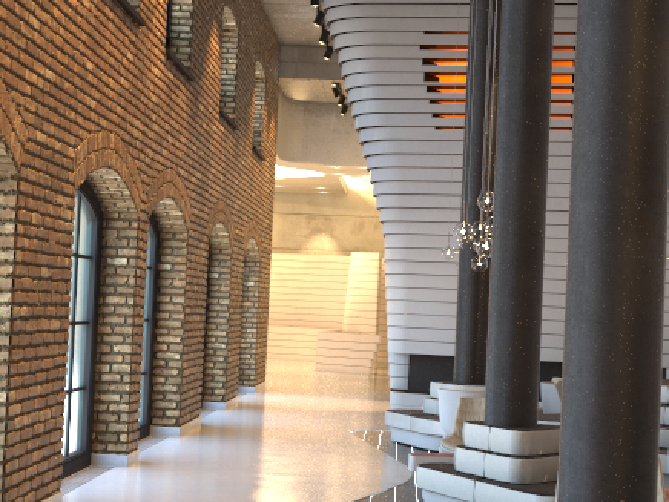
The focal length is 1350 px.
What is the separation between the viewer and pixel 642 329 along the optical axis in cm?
505

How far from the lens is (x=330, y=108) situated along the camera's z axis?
3108 centimetres

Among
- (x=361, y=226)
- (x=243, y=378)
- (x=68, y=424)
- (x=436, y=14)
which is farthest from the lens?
(x=361, y=226)

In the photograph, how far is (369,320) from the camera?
33.3 metres

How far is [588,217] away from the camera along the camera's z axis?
5108 mm

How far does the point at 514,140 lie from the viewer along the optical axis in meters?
9.50

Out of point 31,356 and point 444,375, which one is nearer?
point 31,356

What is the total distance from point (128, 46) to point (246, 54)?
8.25 m

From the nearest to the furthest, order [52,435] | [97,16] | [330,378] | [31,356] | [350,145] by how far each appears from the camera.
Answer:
[31,356], [52,435], [97,16], [330,378], [350,145]

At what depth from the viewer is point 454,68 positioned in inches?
711

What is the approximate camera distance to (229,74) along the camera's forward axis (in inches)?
728

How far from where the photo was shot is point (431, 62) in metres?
18.4

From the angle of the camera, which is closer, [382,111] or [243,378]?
[382,111]

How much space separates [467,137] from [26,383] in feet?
24.7

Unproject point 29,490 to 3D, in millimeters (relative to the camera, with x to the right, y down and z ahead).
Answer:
(-1992, 1567, 8823)

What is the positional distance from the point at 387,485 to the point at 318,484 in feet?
1.94

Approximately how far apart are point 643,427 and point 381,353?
31932 millimetres

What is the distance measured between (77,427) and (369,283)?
866 inches

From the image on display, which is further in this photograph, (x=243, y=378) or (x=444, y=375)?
(x=243, y=378)

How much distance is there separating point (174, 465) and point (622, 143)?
7.84 m

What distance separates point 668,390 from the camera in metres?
12.4

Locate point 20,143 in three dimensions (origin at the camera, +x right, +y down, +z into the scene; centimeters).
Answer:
(-192, -66, 829)

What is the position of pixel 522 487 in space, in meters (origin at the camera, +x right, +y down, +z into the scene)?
(1.25, 1.57, 8.97)
